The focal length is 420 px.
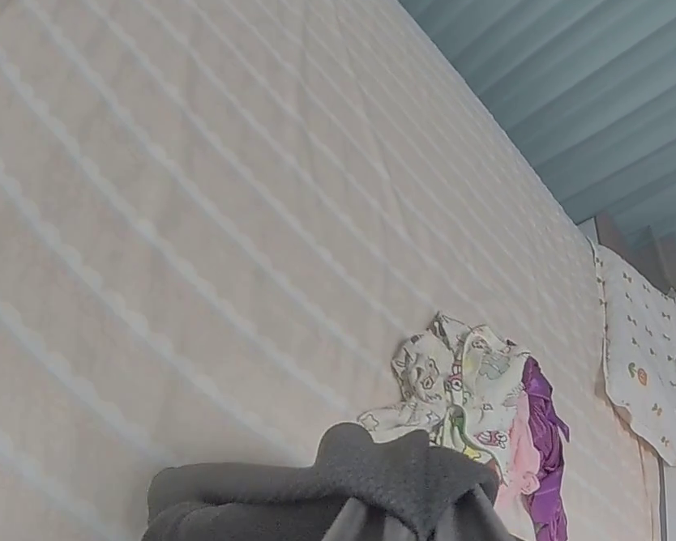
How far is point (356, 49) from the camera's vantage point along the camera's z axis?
82.5 centimetres

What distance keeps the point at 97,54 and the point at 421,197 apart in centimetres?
55.7

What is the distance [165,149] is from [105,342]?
227 mm

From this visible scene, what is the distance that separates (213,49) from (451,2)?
45.86 inches

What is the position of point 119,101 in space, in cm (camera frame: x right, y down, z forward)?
(-25.5, -18.7, 44.3)

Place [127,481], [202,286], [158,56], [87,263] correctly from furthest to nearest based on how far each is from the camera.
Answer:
1. [158,56]
2. [202,286]
3. [87,263]
4. [127,481]

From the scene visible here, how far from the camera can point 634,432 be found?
96.4 cm

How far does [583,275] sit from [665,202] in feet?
2.426

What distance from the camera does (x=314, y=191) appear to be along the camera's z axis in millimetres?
587

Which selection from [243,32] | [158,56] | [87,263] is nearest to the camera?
[87,263]

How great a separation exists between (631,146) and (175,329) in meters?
1.688

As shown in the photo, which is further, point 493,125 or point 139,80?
point 493,125

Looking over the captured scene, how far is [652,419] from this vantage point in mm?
905

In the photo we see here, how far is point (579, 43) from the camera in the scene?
1209 millimetres

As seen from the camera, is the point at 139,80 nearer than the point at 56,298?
No

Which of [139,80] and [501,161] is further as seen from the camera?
[501,161]

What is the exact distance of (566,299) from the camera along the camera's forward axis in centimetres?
98.9

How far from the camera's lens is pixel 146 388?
35.8cm

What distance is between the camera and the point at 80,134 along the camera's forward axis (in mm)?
401

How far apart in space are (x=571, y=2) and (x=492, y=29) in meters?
0.305

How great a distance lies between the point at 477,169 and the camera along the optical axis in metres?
0.962

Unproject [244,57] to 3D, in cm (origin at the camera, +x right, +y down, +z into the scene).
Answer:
(-15.1, -32.1, 59.9)

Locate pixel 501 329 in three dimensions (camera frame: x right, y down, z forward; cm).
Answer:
(30.2, 11.3, 74.4)
